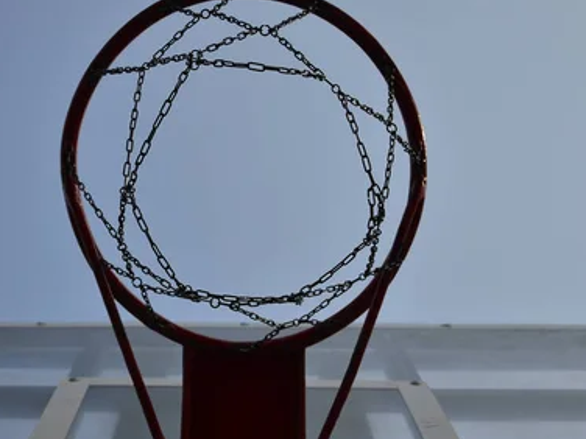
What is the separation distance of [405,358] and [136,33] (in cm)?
137

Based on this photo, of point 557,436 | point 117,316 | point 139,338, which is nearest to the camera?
point 117,316

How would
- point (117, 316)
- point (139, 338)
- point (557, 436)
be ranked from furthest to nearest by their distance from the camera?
point (139, 338)
point (557, 436)
point (117, 316)

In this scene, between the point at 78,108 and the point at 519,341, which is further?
the point at 519,341

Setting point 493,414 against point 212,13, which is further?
point 493,414

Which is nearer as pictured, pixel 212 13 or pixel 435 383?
pixel 212 13

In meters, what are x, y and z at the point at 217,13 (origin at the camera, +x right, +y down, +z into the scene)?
(-0.18, -0.49, 2.39)

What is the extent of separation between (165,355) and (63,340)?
37 centimetres

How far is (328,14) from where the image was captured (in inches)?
96.0

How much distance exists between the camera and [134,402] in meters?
2.75

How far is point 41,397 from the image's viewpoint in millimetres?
2829

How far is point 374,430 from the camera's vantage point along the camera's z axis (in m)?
2.66

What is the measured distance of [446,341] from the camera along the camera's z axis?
3.31 m

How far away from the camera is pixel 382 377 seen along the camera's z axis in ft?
9.95

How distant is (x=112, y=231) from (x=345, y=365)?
42.6 inches

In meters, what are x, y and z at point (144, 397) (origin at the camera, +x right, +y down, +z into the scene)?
(-0.34, 0.41, 2.30)

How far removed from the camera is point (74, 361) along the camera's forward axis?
309cm

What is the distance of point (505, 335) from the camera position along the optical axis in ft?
11.1

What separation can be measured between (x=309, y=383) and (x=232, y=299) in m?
0.71

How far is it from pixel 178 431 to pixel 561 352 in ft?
4.43

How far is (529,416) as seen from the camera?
112 inches

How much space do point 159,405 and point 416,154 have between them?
39.2 inches

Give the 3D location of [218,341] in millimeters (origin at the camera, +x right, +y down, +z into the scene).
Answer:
(-183, 303, 2507)
